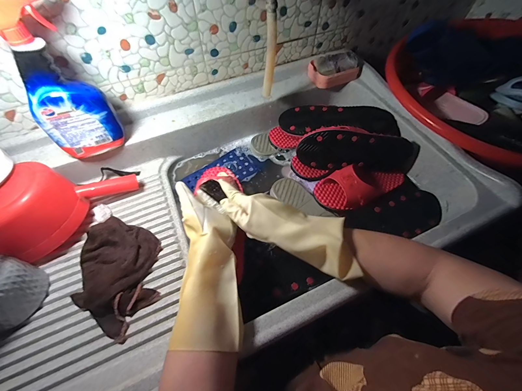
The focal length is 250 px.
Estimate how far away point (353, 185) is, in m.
0.53
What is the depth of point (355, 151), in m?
0.54
